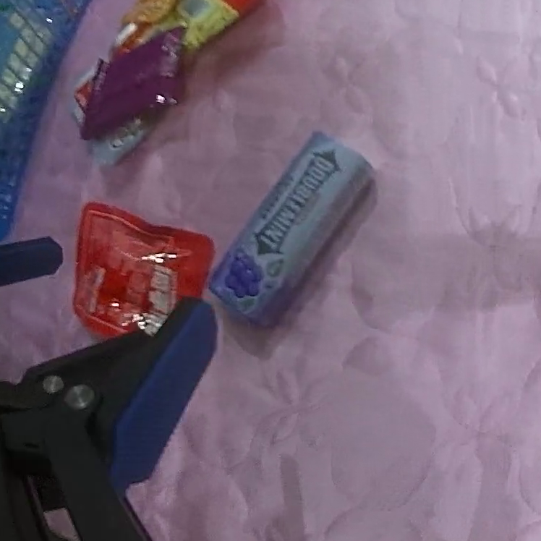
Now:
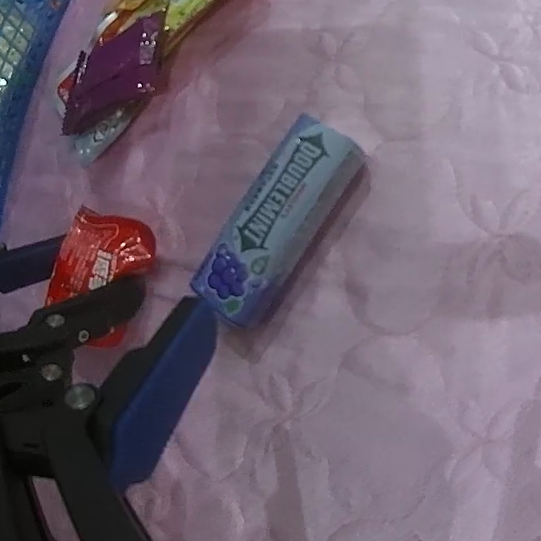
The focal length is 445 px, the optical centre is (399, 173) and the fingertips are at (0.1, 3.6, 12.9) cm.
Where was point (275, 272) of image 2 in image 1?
[289, 274]
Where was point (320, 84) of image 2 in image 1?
[333, 103]
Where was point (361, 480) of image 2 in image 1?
[361, 469]
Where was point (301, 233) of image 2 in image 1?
[314, 239]
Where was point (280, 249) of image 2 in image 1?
[294, 253]
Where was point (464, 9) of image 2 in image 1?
[468, 38]
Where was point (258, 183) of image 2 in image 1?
[274, 193]
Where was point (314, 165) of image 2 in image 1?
[328, 179]
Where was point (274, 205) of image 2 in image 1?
[289, 213]
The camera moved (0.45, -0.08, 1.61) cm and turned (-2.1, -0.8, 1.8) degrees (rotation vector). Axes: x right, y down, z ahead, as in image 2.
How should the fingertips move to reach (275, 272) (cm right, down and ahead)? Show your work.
In image 1: (289, 274)
Lens distortion: small
Without the rotation = (289, 274) rotated by (2.1, 0.8, -1.8) degrees = (299, 260)
Disparity in x = 299 - 275 = 24 px
Pixels from centre = 299 - 399 = -100 px
Depth = (focal length * move right - pixels from centre * move ahead) / disparity = (445 * 0.45 - (-100) * 1.61) / 24 = (200.25 - (-161)) / 24 = 361.25 / 24 = 15.1 cm
Right of the camera: about -4.4 cm
Down from the camera: about 3.5 cm
Offset = (right, down, depth) - fingertips = (-4.4, 3.5, 15.1) - (0.1, 3.6, 12.9) = (-4.5, -0.1, 2.2) cm
Between the fingers? no
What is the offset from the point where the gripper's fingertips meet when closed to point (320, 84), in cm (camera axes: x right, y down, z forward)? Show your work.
In image 1: (333, 103)
Lens distortion: small
Without the rotation = (333, 103) rotated by (2.1, 0.8, -1.8) degrees = (337, 88)
Disparity in x = 337 - 320 = 17 px
Pixels from centre = 337 - 399 = -62 px
Depth = (focal length * move right - pixels from centre * move ahead) / disparity = (445 * 0.45 - (-62) * 1.61) / 17 = (200.25 - (-99.82)) / 17 = 300.07 / 17 = 17.7 cm
Right of the camera = (x - centre x) * depth / focal length = (320 - 399) * 17.7 / 445 = -3.1 cm
Down from the camera = (y - centre y) * depth / focal length = (84 - 173) * 17.7 / 445 = -3.5 cm
Offset = (right, down, depth) - fingertips = (-3.1, -3.5, 17.7) - (0.1, 3.6, 12.9) = (-3.2, -7.1, 4.8) cm
Between the fingers? no
